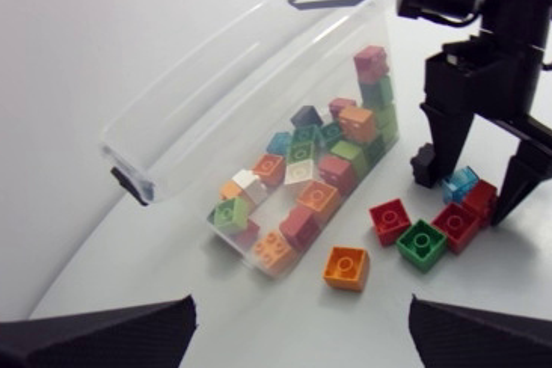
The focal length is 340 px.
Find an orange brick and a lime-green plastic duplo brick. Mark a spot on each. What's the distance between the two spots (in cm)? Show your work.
Orange brick: at (347, 267), depth ≈ 29.7 cm
Lime-green plastic duplo brick: at (347, 148), depth ≈ 32.1 cm
Offset across the image ≈ 11.0 cm
Depth offset = 32.1 - 29.7 = 2.4 cm
Total distance = sqrt(offset across the image^2 + depth offset^2) = sqrt(11.0^2 + 2.4^2) = 11.3 cm
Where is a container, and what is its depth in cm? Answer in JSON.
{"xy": [257, 133], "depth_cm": 22.8}
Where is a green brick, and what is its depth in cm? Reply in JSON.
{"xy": [421, 243], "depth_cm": 28.5}
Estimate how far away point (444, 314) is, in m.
0.080
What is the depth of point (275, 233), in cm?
29.4
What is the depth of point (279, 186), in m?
0.274
